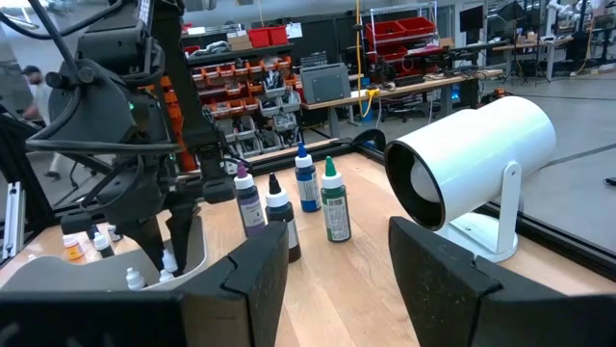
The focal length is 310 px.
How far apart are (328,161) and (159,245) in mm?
229

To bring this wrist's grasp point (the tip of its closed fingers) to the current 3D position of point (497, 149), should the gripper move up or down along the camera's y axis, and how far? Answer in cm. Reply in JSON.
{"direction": "up", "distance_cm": 4.3}

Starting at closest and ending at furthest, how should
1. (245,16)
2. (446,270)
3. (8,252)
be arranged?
(446,270) < (8,252) < (245,16)

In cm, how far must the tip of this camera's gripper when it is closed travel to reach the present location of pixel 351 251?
31.7

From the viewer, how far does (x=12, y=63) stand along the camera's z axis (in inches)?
131.02

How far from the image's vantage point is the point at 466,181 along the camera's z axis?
29.6 centimetres

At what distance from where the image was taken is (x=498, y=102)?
341 millimetres

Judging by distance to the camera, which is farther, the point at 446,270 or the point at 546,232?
the point at 546,232

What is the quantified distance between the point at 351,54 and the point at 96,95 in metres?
3.427

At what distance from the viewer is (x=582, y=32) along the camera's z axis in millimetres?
3936

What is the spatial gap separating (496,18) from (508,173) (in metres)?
4.785

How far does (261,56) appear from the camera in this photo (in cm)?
224.9

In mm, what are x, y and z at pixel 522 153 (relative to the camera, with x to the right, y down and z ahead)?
(211, -21, 307)

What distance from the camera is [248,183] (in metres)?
0.464

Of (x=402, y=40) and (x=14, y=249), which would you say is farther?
(x=402, y=40)

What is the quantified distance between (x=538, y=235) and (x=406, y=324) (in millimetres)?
209

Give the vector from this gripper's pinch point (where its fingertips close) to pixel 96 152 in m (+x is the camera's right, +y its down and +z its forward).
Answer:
(-0.184, -0.036, 0.142)

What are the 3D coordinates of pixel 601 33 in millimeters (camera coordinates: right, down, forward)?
(3682, -1783, 3909)

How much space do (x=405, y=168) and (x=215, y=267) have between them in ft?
1.097

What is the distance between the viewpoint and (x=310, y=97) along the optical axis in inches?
93.16

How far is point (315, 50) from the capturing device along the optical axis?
3.574 metres

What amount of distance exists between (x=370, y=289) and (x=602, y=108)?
4664 millimetres

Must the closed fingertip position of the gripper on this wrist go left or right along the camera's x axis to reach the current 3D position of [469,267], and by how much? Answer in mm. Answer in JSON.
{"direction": "right", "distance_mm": 24}

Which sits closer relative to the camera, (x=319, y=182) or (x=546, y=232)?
(x=546, y=232)

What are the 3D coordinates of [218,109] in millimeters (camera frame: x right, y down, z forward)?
(-676, -486, 2323)

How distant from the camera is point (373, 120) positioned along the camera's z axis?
3.563 metres

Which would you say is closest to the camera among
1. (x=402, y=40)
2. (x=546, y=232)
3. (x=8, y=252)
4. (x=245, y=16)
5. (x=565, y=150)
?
(x=546, y=232)
